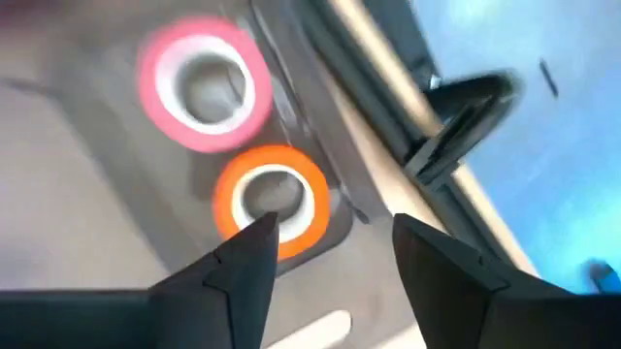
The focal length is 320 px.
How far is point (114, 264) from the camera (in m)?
0.196
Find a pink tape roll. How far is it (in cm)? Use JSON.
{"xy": [199, 37], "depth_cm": 15.5}
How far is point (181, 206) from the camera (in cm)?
19.5
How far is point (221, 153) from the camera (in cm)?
19.1
